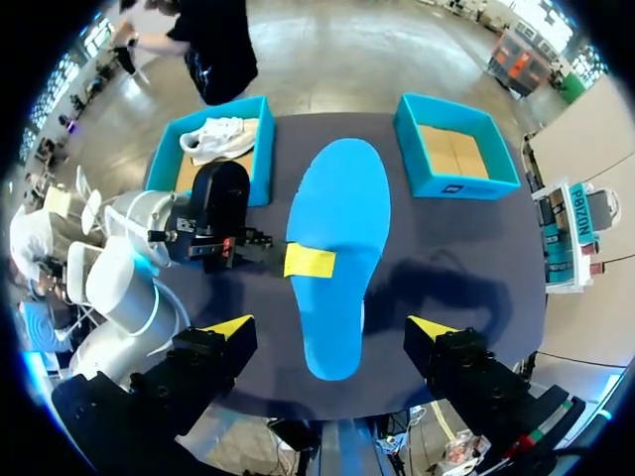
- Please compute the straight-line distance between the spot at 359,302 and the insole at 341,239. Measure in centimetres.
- They're about 5.9 centimetres apart.
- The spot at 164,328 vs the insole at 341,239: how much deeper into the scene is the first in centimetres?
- 5.1 centimetres, approximately.
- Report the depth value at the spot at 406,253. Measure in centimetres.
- About 54.0 centimetres from the camera.
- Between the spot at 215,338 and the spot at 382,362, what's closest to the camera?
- Pretty sure it's the spot at 215,338.
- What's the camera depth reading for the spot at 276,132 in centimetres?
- It's roughly 59.9 centimetres from the lens.
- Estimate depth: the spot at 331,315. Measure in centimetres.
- Estimated at 18.5 centimetres.
